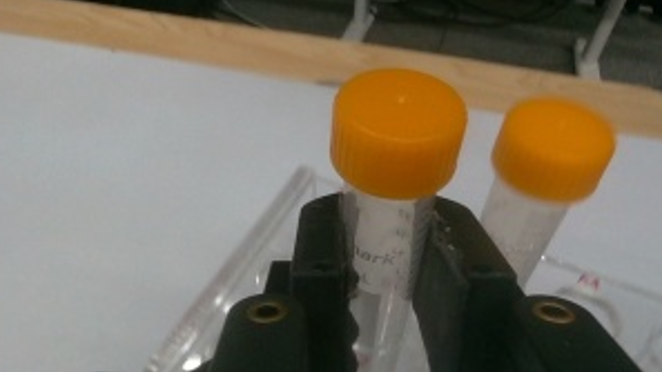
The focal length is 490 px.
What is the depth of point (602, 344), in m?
0.063
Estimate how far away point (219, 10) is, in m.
1.727
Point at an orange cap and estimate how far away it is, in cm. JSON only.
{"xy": [397, 128], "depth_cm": 6.0}
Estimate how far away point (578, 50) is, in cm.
156.9
